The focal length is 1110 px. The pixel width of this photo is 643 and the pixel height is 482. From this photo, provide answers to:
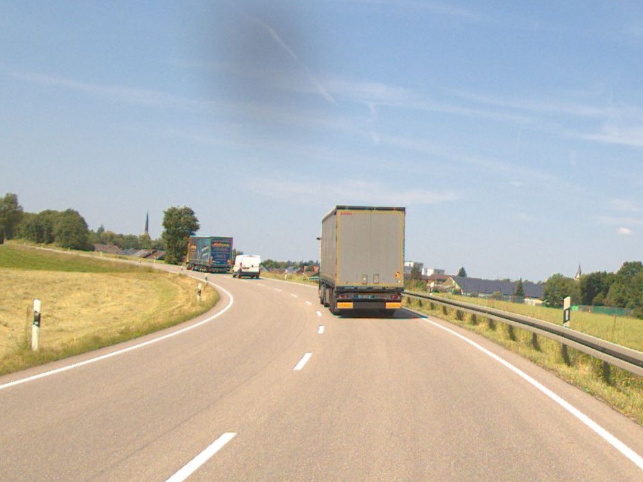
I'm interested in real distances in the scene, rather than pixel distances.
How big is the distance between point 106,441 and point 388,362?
10.3m

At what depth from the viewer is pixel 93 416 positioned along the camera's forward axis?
1293cm

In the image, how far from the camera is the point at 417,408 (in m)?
13.3

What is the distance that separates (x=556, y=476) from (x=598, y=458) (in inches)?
38.8

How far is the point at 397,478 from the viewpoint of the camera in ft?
28.2

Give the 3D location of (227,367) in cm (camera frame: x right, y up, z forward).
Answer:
(-160, -209, 1943)

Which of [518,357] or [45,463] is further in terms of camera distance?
[518,357]

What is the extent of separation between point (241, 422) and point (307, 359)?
30.5ft

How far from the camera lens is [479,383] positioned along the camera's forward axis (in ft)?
54.6

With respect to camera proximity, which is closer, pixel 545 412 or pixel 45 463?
pixel 45 463

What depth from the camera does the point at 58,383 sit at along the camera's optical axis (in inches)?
663

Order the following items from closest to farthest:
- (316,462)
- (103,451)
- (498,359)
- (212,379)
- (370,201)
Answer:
(316,462) → (103,451) → (212,379) → (498,359) → (370,201)

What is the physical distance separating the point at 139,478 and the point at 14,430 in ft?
11.1

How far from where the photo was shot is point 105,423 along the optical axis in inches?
476

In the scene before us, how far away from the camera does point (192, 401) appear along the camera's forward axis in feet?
46.5

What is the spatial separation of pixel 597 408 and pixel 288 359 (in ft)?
29.8

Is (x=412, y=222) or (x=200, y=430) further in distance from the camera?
(x=412, y=222)

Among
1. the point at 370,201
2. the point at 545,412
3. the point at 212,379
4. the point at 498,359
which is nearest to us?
the point at 545,412

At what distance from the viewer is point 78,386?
16.2m

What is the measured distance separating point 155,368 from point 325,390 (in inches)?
180

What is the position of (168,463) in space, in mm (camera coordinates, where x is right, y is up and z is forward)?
(-1278, -1781, 9510)

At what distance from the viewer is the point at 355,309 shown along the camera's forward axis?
4022 centimetres

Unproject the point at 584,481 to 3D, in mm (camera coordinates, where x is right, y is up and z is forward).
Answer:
(2020, -1778, 8370)
